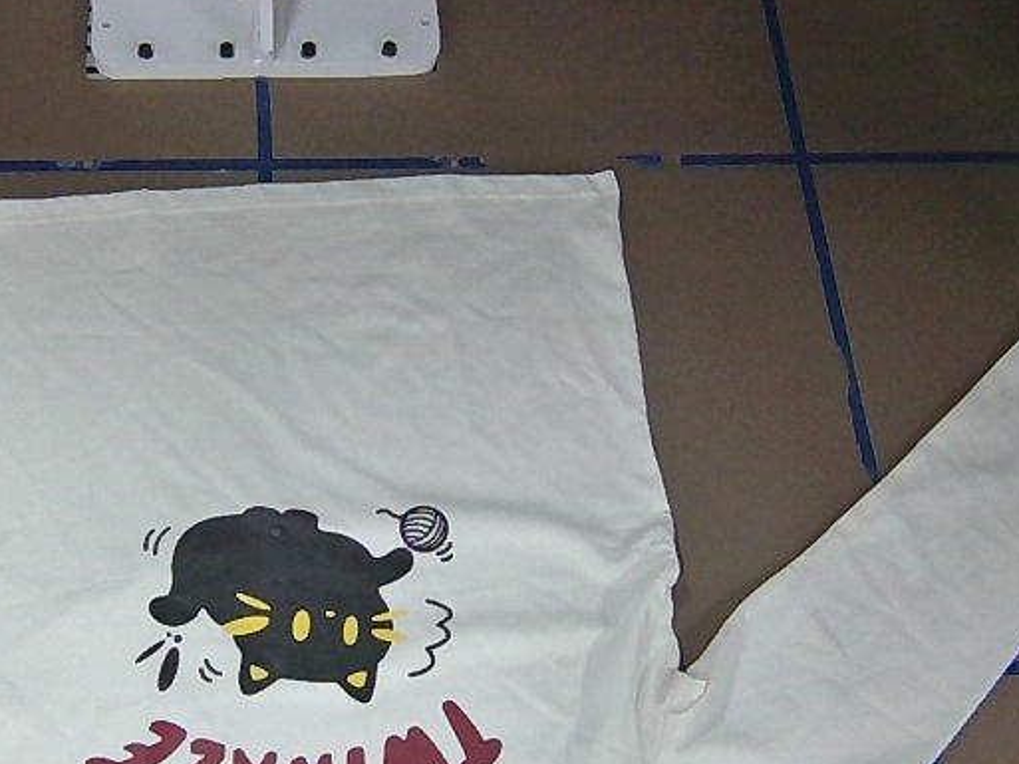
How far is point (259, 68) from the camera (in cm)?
102.0
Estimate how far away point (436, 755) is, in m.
0.82
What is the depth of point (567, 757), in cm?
81.6
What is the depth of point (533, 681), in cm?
84.2
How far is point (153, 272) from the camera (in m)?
0.95
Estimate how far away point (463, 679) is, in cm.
83.9
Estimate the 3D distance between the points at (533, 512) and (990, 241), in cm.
41.9
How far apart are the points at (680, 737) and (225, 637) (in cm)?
28.1
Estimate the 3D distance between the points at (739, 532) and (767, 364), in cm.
13.6
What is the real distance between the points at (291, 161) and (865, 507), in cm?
46.9
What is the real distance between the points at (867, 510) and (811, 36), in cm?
41.3
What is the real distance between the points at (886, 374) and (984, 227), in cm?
15.3
